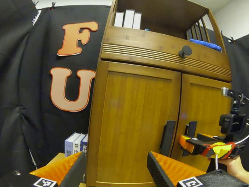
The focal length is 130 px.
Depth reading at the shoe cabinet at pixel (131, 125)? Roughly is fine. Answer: Roughly 38 centimetres.
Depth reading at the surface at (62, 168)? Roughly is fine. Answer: Roughly 9 centimetres.
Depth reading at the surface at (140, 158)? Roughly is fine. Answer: Roughly 38 centimetres.
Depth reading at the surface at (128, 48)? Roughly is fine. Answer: Roughly 39 centimetres.
